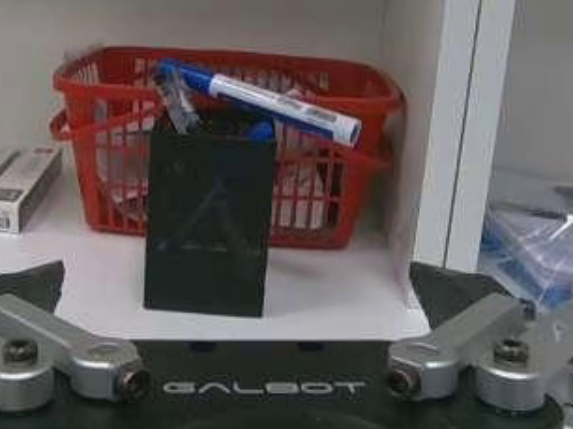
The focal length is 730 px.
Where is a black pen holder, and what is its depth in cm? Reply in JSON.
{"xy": [208, 177], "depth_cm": 41.2}
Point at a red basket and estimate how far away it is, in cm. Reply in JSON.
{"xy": [321, 186], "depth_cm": 51.1}
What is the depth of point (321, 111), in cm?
43.6
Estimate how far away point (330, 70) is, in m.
0.65
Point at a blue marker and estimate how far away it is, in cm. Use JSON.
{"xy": [306, 117], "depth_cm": 43.7}
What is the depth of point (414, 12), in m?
0.51
